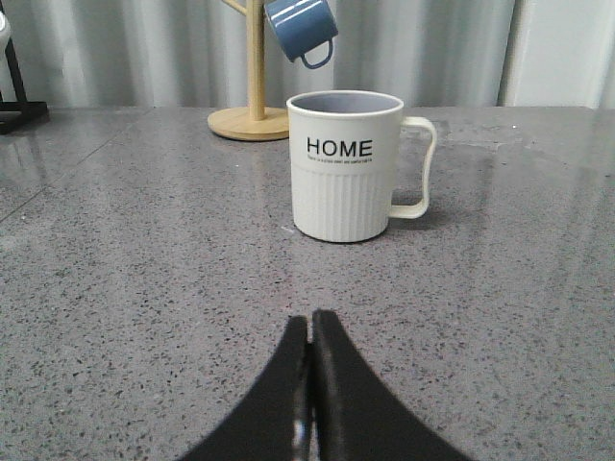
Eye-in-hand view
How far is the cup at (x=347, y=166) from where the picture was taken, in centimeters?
Roughly 31.9 cm.

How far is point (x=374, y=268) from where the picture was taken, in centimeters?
Roughly 32.1 cm.

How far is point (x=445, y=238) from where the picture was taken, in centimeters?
Roughly 35.9 cm.

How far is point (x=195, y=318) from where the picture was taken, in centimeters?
Roughly 27.2 cm.

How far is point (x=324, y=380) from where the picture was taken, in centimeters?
Roughly 8.5 cm.

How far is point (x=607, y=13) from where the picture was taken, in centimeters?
Roughly 67.9 cm.

